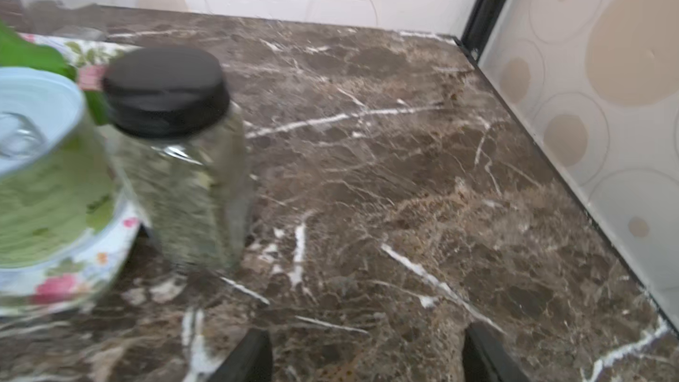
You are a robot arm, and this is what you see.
Input: if the hand moves 0.06 m straight ahead, does it still fall short of the spice jar at pixel 178,144
Output: No.
Input: Would the gripper have to move left or right to meet the spice jar at pixel 178,144?
Output: Left.
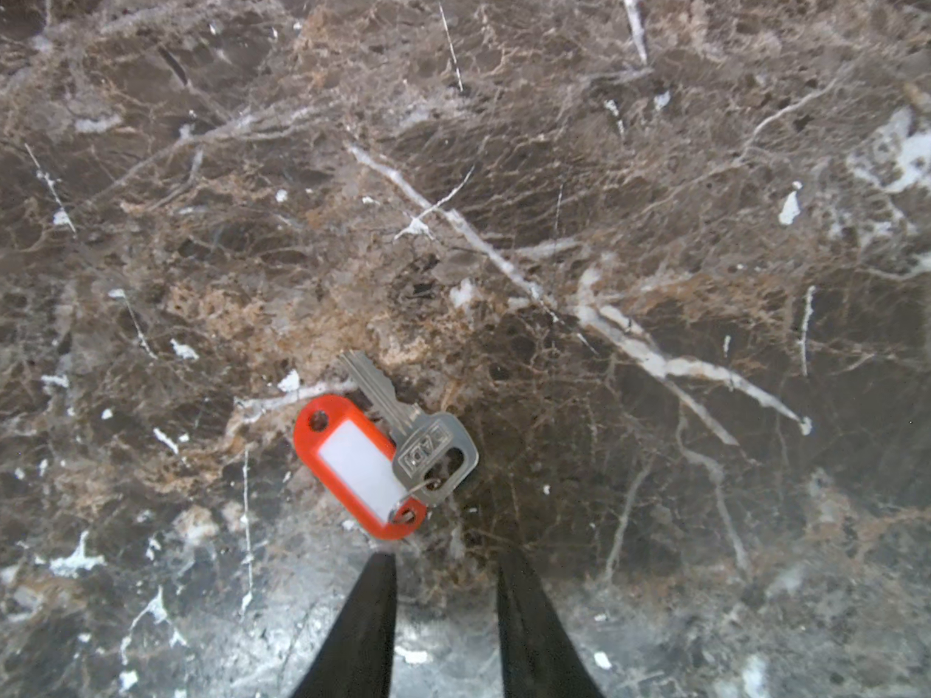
Input: if the hand moves 0.024 m straight ahead, does it still fall short of the metal key blade at pixel 370,378
Output: Yes.
Input: Would the gripper have to move left or right to meet the red-tagged key at pixel 346,452?
Output: Left.
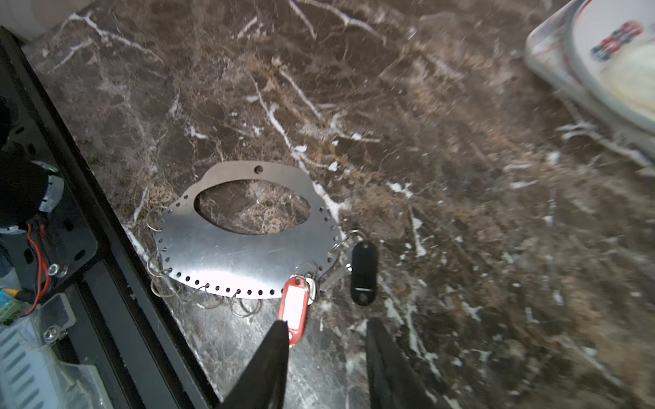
Input: if the hand moves 0.03 m straight ahead, does it still fall short of the tag at pixel 292,314
Output: Yes.
Input: Would the gripper have to move left or right to meet the tag at pixel 292,314?
Output: Left.
